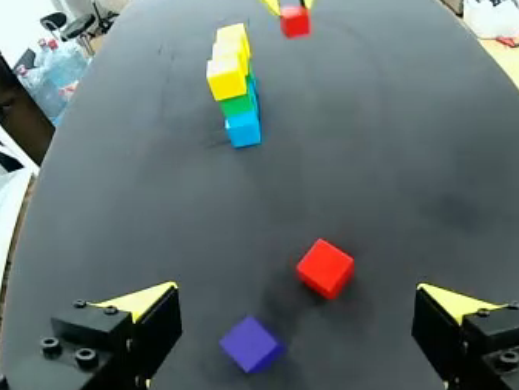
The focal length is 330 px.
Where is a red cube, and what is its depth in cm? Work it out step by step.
Position in the image: (327, 267)
Opposite edges: (305, 255), (345, 282)
Apparent span = sqrt((345 - 305)**2 + (282 - 255)**2) = 48 px
Actual span ~ 3.5 cm
Distance = focal length * actual span / apparent span = 330 * 3.5 / 48 = 24.1 cm
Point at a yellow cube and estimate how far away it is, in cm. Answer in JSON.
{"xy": [224, 71], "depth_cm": 28.1}
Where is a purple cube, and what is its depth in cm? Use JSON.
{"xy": [251, 347], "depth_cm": 19.5}
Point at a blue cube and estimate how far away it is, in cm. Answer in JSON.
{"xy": [241, 125], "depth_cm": 32.0}
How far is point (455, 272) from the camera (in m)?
0.23
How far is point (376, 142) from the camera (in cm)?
31.9
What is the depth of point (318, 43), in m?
0.44
